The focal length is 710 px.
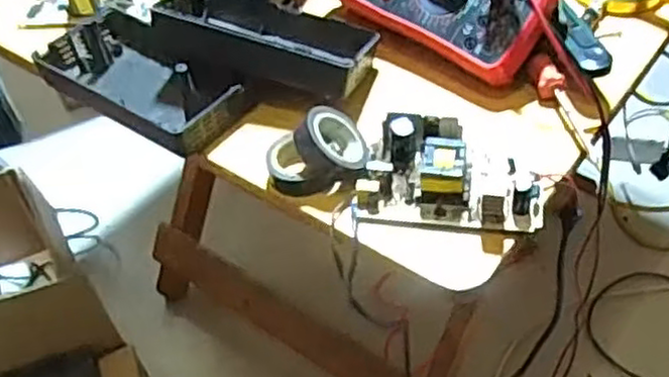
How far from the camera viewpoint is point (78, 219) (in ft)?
3.93

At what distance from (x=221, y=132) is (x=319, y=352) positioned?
0.49 metres

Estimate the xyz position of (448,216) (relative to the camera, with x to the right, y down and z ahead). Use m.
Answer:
(0.075, 0.019, 0.457)

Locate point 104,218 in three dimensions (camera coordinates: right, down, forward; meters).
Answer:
(-0.356, 0.051, 1.198)

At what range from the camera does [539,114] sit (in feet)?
1.71

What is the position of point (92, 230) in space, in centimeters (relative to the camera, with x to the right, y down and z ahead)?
(-37.3, 7.0, 119.2)

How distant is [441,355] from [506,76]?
439mm

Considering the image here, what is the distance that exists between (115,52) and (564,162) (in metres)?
0.36

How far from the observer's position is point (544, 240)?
101.5 cm

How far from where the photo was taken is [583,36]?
524mm

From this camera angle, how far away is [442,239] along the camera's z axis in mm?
456

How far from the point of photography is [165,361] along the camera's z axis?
1.05 meters

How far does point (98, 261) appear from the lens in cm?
120.4

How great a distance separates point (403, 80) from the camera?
21.85 inches

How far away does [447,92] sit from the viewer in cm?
54.1

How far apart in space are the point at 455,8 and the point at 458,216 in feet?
0.56
